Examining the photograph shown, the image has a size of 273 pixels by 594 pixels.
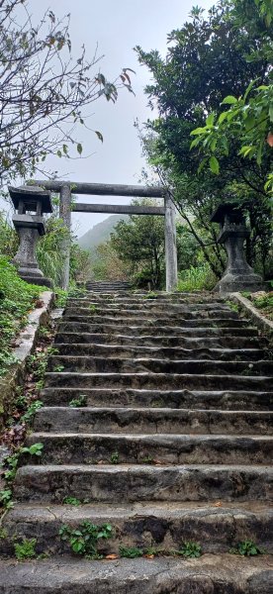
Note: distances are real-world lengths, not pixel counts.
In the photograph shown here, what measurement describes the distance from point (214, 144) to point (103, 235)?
37571 millimetres

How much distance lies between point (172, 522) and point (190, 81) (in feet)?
18.0

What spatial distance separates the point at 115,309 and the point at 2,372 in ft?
7.71

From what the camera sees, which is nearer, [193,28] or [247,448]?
[247,448]

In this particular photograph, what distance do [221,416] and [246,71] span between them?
472 centimetres

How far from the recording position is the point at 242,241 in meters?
6.06

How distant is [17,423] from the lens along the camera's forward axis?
2.67 m

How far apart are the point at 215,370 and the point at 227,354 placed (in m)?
0.32

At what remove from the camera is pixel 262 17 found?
13.0 feet

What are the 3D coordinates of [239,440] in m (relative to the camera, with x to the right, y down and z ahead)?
(0.69, 0.96, 2.57)

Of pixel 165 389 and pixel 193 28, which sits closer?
pixel 165 389

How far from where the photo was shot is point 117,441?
2502mm

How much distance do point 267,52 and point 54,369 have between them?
2977 mm

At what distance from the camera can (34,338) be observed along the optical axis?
12.0ft

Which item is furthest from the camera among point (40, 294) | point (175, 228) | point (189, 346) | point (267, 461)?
point (175, 228)

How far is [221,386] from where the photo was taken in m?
3.32

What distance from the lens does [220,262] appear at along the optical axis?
761 centimetres

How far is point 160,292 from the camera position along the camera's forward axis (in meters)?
6.11

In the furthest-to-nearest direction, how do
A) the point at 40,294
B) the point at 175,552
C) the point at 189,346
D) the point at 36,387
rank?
the point at 40,294 > the point at 189,346 > the point at 36,387 > the point at 175,552

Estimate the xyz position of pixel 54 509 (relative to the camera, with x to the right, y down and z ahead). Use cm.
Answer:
(-44, 114, 207)

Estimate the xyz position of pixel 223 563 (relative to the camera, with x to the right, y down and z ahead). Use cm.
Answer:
(41, 127, 183)

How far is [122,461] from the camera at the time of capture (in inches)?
96.6

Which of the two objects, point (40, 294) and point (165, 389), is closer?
point (165, 389)
